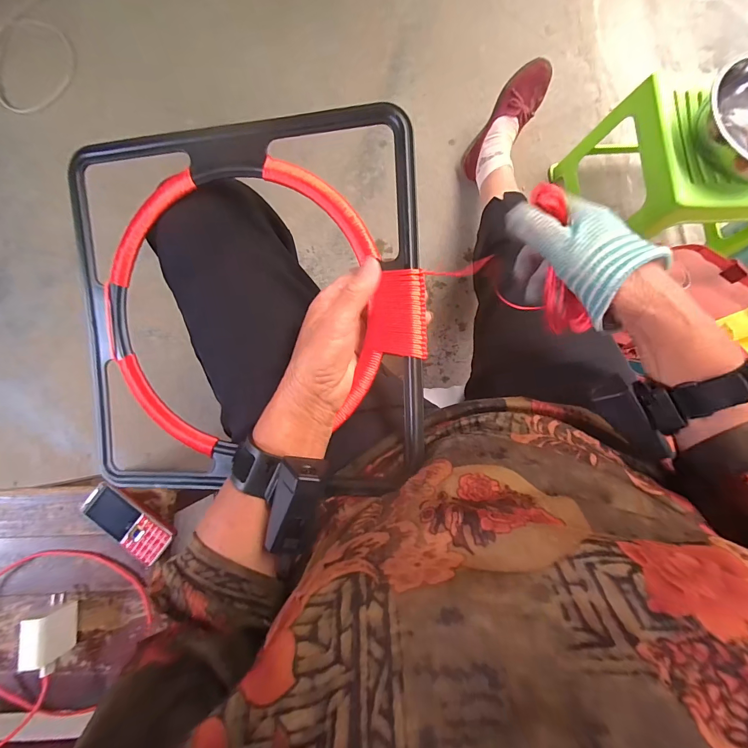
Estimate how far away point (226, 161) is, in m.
0.318
